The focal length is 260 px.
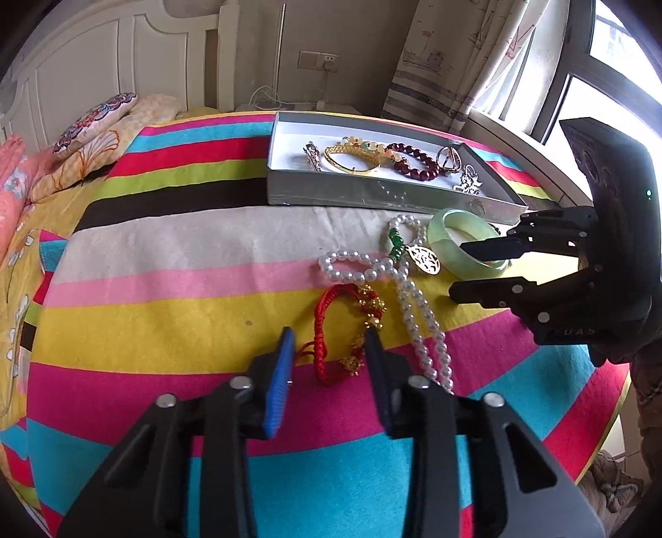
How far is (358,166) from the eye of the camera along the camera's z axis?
261 millimetres

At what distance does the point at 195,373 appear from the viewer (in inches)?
4.38

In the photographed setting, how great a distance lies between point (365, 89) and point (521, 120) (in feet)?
2.340

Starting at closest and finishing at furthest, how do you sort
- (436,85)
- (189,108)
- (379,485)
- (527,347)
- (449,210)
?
(379,485) < (527,347) < (449,210) < (436,85) < (189,108)

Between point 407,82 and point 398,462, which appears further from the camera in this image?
point 407,82

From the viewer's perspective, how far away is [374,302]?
0.490 feet

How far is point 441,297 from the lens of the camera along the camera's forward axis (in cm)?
16.7

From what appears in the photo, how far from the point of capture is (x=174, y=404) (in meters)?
0.062

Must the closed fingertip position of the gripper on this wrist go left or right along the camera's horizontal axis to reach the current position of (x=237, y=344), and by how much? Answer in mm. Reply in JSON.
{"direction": "left", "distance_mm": 49}

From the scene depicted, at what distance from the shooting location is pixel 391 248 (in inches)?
7.48

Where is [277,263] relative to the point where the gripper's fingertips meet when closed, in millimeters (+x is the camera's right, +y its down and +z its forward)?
(-34, -41, 34)

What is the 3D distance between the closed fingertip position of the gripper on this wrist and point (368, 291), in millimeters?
41

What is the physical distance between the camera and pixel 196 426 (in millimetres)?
63

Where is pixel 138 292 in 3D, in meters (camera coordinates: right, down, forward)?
(-0.125, 0.013, 0.132)

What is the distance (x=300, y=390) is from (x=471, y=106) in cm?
83.2

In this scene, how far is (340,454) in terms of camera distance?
98 millimetres

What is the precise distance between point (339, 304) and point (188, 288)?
9.5 cm

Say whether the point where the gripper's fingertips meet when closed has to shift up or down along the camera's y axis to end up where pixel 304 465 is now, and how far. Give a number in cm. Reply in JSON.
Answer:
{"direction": "down", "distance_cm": 5.5}

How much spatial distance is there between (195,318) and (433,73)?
100.2 cm

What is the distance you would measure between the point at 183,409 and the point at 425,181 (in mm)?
301

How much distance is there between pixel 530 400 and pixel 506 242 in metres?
0.120

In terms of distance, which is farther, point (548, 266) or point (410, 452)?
point (548, 266)

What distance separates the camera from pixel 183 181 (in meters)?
0.212

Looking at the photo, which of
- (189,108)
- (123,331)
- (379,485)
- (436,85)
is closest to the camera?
(379,485)

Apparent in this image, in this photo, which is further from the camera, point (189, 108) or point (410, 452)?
point (189, 108)

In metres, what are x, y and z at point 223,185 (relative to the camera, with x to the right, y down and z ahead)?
(-0.099, -0.081, 0.213)

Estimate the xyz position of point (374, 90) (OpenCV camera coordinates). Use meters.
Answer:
(0.212, -0.863, 0.973)
